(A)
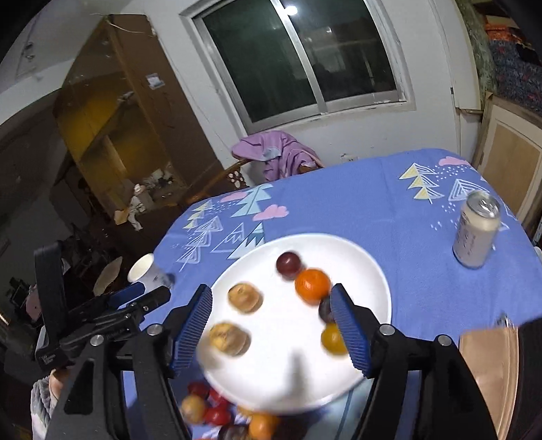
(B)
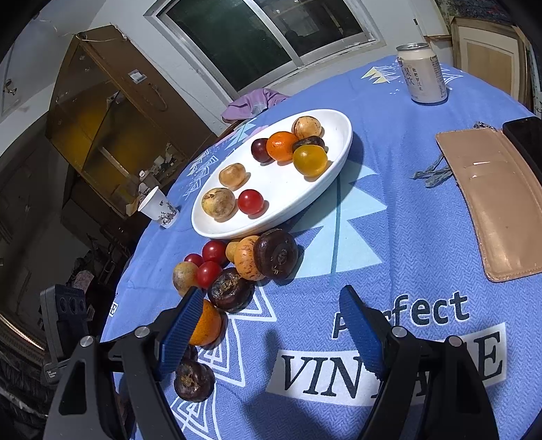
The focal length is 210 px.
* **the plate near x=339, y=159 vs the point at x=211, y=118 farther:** the point at x=211, y=118
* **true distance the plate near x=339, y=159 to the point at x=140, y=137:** 1.868 meters
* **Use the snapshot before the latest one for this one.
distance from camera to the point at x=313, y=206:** 0.450 meters
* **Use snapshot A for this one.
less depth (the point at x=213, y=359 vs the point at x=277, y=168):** the point at x=213, y=359
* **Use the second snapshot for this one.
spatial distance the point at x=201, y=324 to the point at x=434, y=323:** 0.179 meters
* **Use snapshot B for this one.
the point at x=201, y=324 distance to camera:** 0.164 meters
